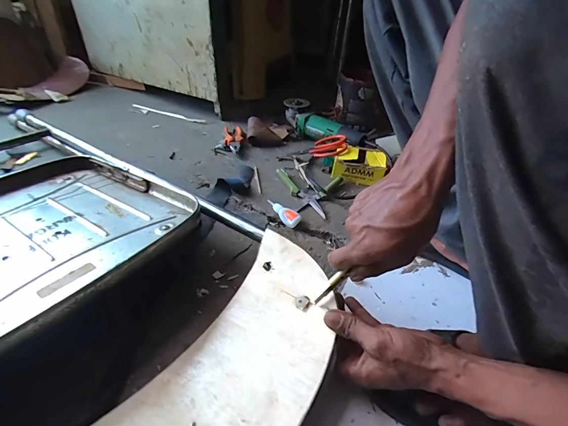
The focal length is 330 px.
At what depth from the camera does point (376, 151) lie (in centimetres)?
79.8

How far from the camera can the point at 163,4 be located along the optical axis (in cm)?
86.6

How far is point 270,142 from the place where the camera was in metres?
0.877

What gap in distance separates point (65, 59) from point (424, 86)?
1218mm

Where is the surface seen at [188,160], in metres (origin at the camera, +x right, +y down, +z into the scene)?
(-0.225, -0.124, 0.781)

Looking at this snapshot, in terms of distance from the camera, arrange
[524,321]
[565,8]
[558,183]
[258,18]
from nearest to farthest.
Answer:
[565,8], [558,183], [524,321], [258,18]

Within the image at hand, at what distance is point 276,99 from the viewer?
126.9 centimetres

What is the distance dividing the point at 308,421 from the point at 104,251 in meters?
0.319

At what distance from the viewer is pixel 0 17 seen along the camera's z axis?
99.9 centimetres

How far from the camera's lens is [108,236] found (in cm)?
45.9

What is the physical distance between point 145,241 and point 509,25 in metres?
0.433

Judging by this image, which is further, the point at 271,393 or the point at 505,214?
the point at 271,393

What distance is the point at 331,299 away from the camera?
0.383 metres

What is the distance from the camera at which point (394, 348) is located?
31.8 centimetres

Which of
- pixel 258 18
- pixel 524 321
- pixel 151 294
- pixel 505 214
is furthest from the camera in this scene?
pixel 258 18

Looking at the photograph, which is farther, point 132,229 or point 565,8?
point 132,229

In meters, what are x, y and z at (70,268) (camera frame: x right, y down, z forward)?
(-0.261, 0.068, 0.406)

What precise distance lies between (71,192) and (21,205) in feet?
0.234

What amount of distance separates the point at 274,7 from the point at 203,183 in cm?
72.1

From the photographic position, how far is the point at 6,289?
1.234 ft

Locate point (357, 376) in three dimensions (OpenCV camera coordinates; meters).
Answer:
(0.076, 0.169, 0.345)

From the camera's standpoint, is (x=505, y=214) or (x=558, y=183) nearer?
(x=558, y=183)

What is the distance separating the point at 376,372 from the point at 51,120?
939mm
